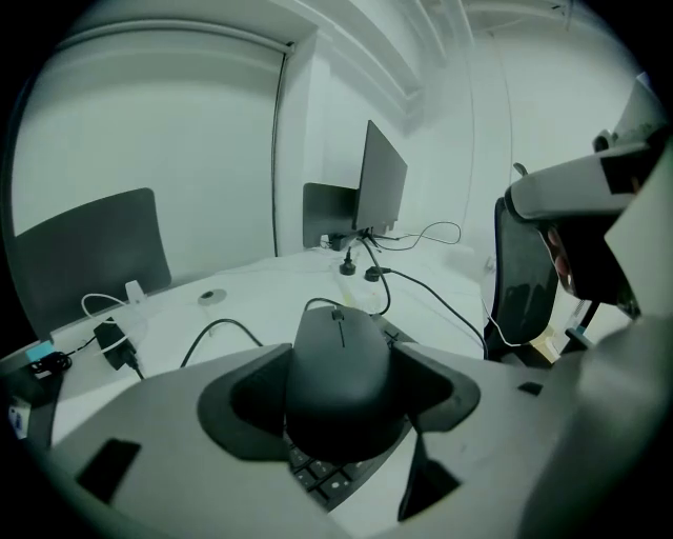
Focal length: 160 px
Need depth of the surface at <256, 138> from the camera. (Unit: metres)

It's roughly 0.508 m from the lens.

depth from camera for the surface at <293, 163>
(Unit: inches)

Roughly 21.3 in from the viewpoint.

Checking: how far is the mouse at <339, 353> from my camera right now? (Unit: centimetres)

The mouse at <339, 353> sits about 9.4 cm away.

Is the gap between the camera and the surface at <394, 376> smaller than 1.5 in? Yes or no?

No

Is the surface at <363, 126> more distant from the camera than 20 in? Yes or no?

Yes

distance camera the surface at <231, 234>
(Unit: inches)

About 23.0 in.

